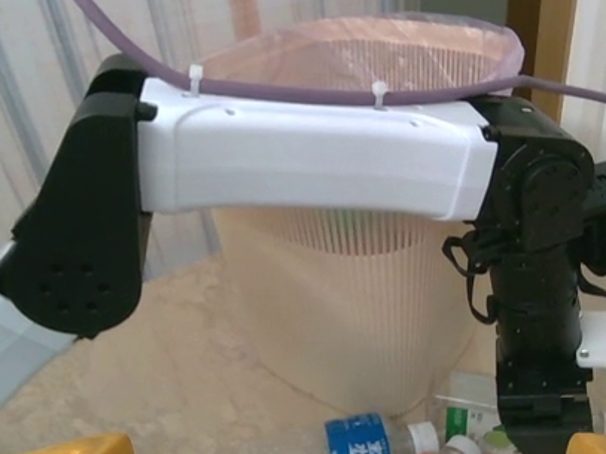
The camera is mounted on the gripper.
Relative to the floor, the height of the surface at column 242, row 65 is 0.287 m.
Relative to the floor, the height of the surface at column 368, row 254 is 0.196 m.
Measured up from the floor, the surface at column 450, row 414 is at 0.040 m.
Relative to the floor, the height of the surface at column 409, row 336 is 0.103 m.
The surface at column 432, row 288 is 0.148 m above the floor.
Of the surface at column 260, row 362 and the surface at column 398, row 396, the surface at column 260, row 362 is lower.
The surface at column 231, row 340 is 0.000 m above the floor.
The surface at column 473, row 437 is 0.024 m above the floor.
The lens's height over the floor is 0.439 m.
